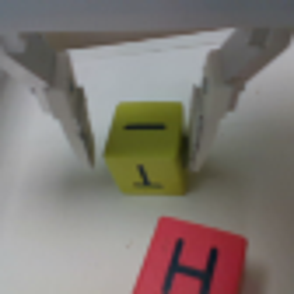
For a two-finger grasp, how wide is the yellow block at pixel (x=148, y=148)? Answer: 3.7 cm.
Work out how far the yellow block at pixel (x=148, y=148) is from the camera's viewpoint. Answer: 18.3 cm.
